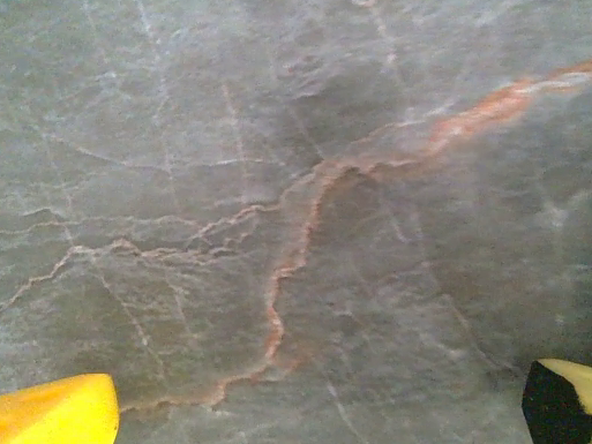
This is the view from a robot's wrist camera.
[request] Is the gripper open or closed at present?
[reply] It is open.
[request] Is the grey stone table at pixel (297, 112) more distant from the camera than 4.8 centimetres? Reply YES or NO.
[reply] YES
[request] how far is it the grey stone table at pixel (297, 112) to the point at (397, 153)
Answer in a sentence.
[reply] The distance of the grey stone table at pixel (297, 112) from the point at (397, 153) is about 2.1 centimetres.
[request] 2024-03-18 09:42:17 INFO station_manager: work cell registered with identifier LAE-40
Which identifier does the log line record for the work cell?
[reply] LAE-40
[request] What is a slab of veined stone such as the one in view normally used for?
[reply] It is normally used as a hard-wearing surface, such as a tabletop, a countertop or flooring.
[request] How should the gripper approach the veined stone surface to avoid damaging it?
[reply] It should descend slowly and make only light contact, so that the surface is not scratched.
